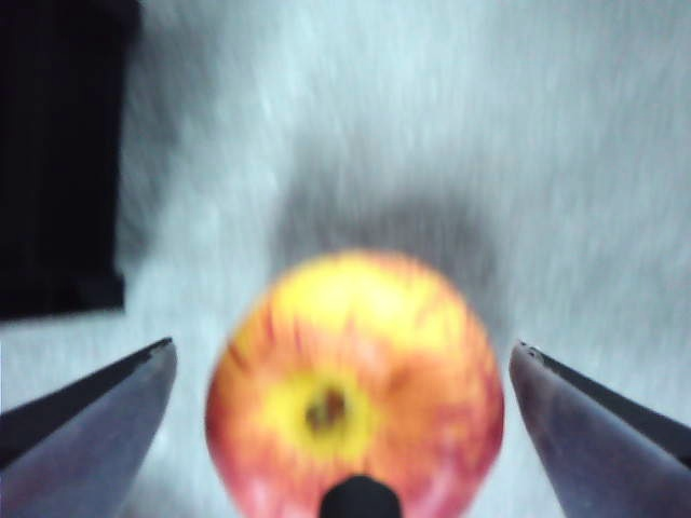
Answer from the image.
Input: is the surface at (123, 285) more distant from the lens than the surface at (329, 288)
Return JSON.
Output: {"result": true}
Input: Length of the straight line joining the surface at (563, 220) and the surface at (190, 414), in millimeters? Return JSON.
Output: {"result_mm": 145}
Input: At what distance from the camera does the surface at (274, 214) appear, in millimeters? Return JSON.
Output: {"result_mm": 174}
Input: i need the depth for the surface at (446, 460)
I need it in millimeters. Return JSON.
Output: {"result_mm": 99}
Input: Between the surface at (509, 409) and the surface at (190, 414), which is further from where the shot was taken? Return JSON.
Output: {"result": "surface at (190, 414)"}
Input: Let me know the depth of the surface at (563, 220). I need it in millimeters. Return JSON.
Output: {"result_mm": 158}
